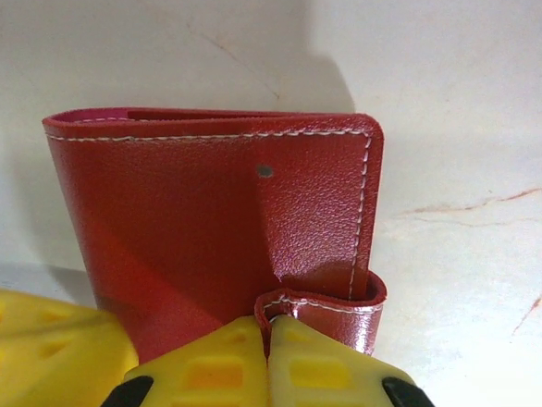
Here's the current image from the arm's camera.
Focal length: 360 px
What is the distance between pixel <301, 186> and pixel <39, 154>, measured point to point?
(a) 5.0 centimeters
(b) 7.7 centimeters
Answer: b
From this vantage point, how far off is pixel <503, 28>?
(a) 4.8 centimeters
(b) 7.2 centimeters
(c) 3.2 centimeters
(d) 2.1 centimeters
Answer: b
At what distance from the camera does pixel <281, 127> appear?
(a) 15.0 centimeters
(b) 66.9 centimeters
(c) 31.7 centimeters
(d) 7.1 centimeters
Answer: d
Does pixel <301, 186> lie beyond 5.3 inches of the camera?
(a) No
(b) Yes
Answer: a
